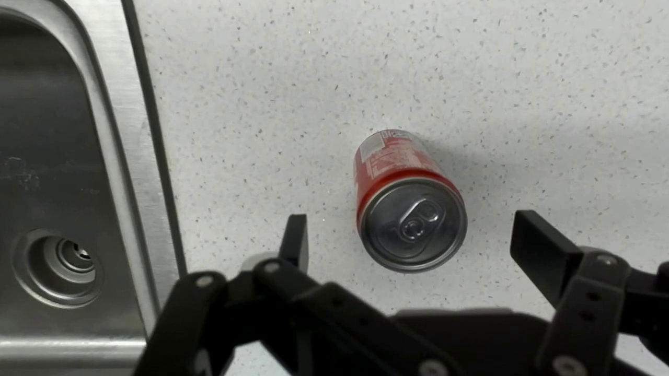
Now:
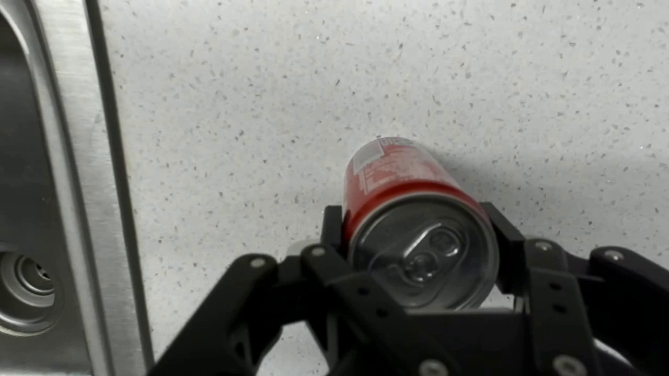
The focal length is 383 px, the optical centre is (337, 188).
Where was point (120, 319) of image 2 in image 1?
[168, 285]
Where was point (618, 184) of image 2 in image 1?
[564, 159]
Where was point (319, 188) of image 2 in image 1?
[324, 172]
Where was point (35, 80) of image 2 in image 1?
[90, 95]
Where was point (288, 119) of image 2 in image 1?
[298, 118]
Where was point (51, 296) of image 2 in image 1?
[91, 273]
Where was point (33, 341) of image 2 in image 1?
[79, 312]
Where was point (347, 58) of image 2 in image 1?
[343, 68]
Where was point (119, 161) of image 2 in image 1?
[161, 158]
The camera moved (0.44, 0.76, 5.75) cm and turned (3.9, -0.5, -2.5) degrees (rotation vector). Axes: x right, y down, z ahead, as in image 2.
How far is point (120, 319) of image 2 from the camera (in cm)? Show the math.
In image 1: (168, 285)
Lens distortion: small
Without the rotation = (168, 285) rotated by (-3.9, 0.5, 2.5) degrees = (164, 305)
Disparity in x = 164 - 120 = 44 px
Pixels from centre = 164 - 337 = -173 px
Depth = (focal length * move right - pixels from centre * move ahead) / disparity = (383 * 0.44 - (-173) * 5.75) / 44 = (168.52 - (-994.75)) / 44 = 1163.27 / 44 = 26.4 cm
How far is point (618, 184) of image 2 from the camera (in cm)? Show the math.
In image 1: (564, 159)
Lens distortion: small
Without the rotation = (564, 159) rotated by (-3.9, 0.5, 2.5) degrees = (569, 195)
Disparity in x = 569 - 618 = -49 px
Pixels from centre = 569 - 337 = 232 px
Depth = (focal length * move right - pixels from centre * move ahead) / disparity = (383 * 0.44 - 232 * 5.75) / (-49) = (168.52 - 1334) / (-49) = -1165.48 / (-49) = 23.8 cm
